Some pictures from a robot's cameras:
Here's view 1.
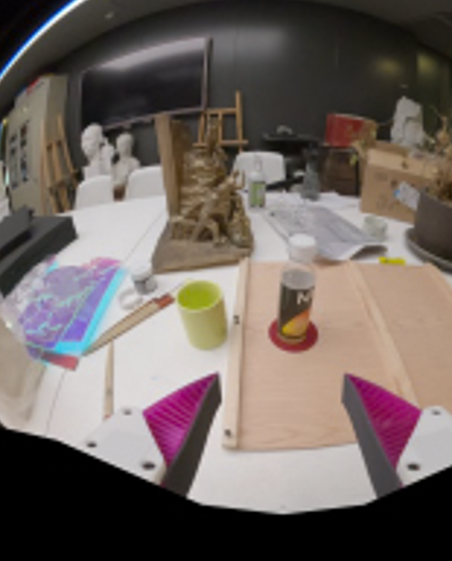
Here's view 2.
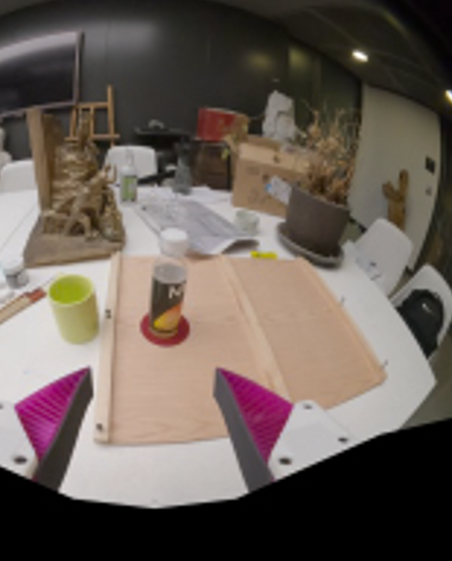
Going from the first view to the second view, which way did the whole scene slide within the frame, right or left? Left
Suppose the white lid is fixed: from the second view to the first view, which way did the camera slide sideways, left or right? Left
